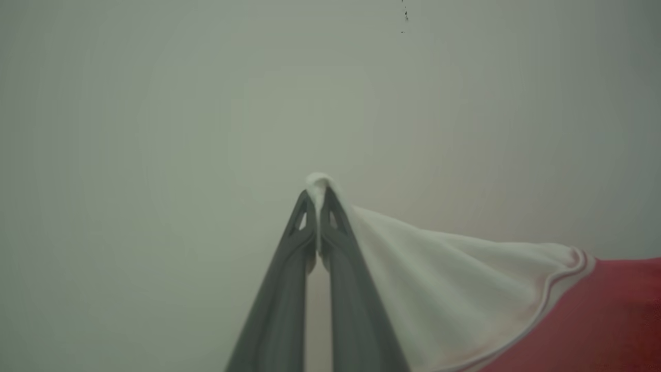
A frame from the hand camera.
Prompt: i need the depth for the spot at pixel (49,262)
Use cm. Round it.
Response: 26 centimeters.

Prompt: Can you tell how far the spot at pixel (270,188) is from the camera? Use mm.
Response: 270 millimeters.

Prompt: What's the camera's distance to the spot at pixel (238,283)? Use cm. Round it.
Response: 30 centimeters.

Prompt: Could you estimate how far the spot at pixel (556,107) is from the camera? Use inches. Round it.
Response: 12 inches.

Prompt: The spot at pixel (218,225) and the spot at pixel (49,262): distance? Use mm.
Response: 197 millimeters.

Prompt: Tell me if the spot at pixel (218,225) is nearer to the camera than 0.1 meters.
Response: No.

